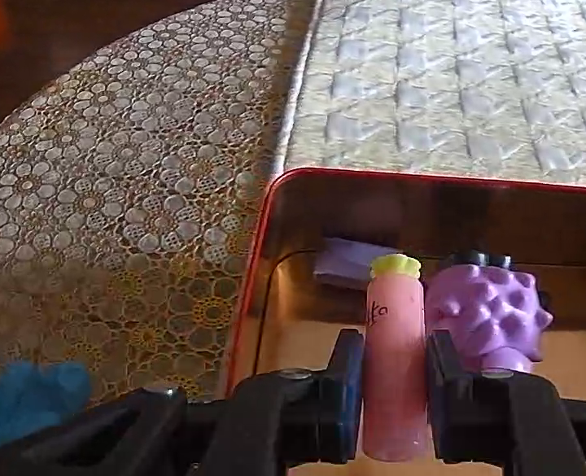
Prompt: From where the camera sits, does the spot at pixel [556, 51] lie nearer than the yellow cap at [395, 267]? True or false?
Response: False

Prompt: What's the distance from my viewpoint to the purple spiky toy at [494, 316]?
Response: ~21.1 cm

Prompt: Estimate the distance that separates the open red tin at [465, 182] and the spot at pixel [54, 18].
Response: ~158.7 cm

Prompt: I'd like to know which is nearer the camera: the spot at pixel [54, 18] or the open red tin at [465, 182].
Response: The open red tin at [465, 182]

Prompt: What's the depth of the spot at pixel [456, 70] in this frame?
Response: ~41.4 cm

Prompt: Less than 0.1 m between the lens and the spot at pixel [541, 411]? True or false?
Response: True

